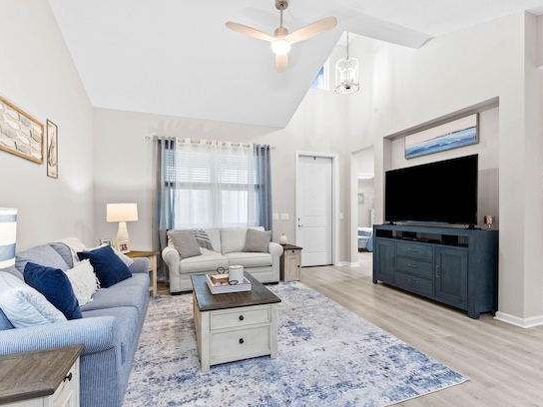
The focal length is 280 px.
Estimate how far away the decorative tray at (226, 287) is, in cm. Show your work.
Endpoints: (207, 284), (250, 282)
True size ≈ 37.1 cm
Apparent size = √((250 - 207)² + (284 - 282)²) = 43 px
Distance = focal length · true size / apparent size = 280 · 37.1 / 43 = 241.6 cm
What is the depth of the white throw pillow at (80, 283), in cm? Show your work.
Endpoints: (76, 261), (92, 300)
True size ≈ 33.5 cm
Apparent size = √((92 - 76)² + (300 - 261)²) = 42 px
Distance = focal length · true size / apparent size = 280 · 33.5 / 42 = 223.3 cm
